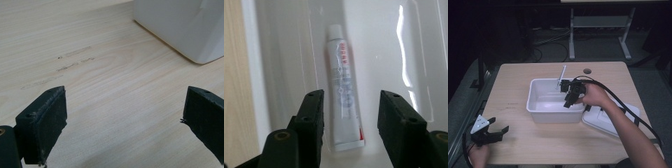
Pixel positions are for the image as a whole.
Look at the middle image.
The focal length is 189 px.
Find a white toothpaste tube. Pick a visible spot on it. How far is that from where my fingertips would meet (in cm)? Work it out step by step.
Where the fingertips would meet: at (347, 101), depth ~ 11.2 cm
White toothpaste tube: at (344, 94), depth ~ 20.9 cm
Ahead = object depth - fingertip depth = 20.9 - 11.2 = 9.7 cm
Right of the fingertips ~ 0.4 cm
Down from the fingertips ~ -0.2 cm
Straight-line distance = sqrt(ahead**2 + right**2 + down**2) = sqrt(9.7**2 + 0.4**2 + (-0.2)**2) = 9.7 cm
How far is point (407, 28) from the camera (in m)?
0.219
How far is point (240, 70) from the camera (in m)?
0.228
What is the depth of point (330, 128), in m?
0.219
